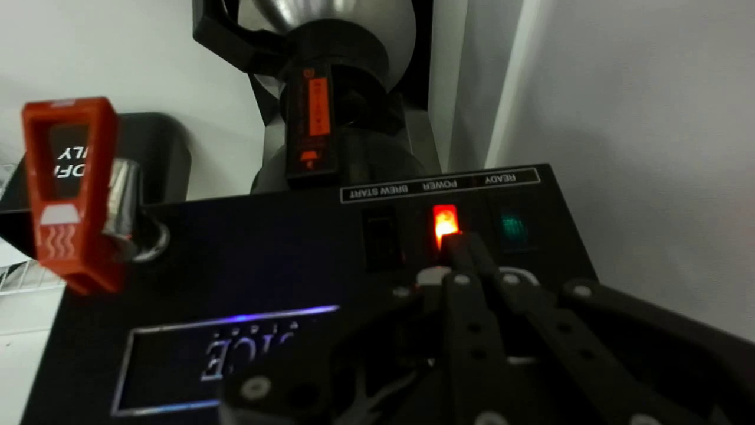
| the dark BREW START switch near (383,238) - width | 1.5 centimeters |
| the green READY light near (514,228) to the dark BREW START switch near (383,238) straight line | 5.7 centimeters |
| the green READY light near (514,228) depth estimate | 18.6 centimeters |
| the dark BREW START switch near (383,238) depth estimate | 18.6 centimeters |
